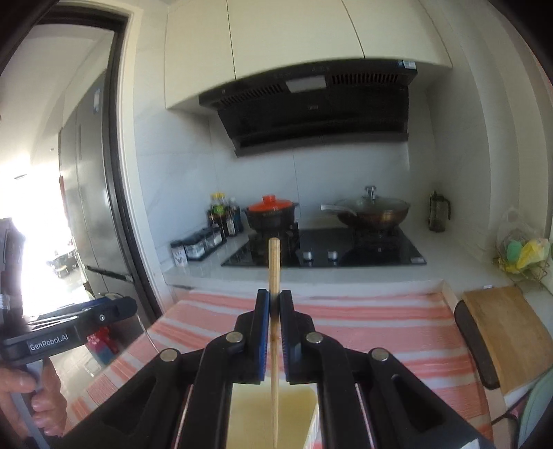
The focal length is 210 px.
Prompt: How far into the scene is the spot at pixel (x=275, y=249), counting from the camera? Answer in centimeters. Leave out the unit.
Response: 14

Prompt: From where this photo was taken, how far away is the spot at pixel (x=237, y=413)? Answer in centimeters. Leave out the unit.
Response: 23

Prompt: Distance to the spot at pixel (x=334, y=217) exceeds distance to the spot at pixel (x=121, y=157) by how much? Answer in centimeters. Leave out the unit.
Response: 50

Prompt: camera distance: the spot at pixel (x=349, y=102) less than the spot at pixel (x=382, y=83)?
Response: No

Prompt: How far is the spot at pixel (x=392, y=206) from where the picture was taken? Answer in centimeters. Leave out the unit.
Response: 67

